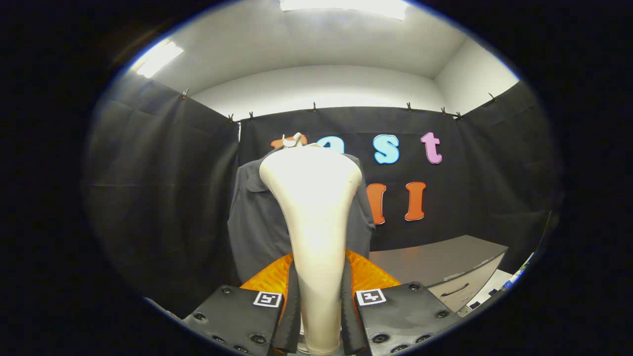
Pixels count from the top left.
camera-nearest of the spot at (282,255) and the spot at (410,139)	the spot at (282,255)
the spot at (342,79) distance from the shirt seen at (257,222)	87.6 inches
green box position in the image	not visible
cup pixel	not in this picture
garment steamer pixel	(314,222)
